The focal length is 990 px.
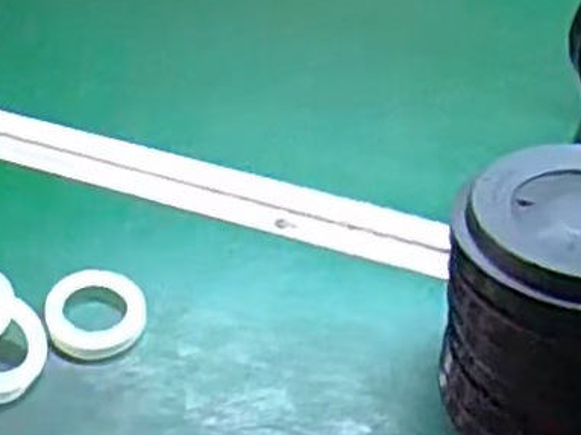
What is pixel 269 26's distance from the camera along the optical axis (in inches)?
58.90

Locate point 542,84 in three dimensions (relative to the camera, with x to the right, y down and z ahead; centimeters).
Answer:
(35.0, -18.6, 146.5)

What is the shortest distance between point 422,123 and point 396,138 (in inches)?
1.75

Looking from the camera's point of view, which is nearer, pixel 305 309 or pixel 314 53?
pixel 305 309

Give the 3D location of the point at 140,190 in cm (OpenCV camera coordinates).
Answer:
(-10.1, -1.9, 66.9)

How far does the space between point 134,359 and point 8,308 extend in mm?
77

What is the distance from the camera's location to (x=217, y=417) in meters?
0.539

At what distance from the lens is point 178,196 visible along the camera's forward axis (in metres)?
0.669

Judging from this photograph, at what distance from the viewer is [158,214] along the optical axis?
2.175ft

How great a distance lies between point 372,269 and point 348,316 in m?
0.048

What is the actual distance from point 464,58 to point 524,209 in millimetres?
980

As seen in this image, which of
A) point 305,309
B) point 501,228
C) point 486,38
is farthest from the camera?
point 486,38

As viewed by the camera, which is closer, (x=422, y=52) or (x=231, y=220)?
(x=231, y=220)

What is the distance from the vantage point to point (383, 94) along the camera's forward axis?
1527 millimetres

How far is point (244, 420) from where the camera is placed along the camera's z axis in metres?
0.542

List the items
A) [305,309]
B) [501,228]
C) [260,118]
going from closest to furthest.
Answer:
[501,228] → [305,309] → [260,118]

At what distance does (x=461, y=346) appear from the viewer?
1.798 ft

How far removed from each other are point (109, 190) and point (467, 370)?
26.7 centimetres

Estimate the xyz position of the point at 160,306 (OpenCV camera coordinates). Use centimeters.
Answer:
(-7.8, 5.4, 59.0)

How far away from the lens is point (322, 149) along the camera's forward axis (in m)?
1.629

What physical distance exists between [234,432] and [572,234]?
20.1 centimetres

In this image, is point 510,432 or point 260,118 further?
point 260,118

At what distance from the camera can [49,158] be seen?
2.230 ft
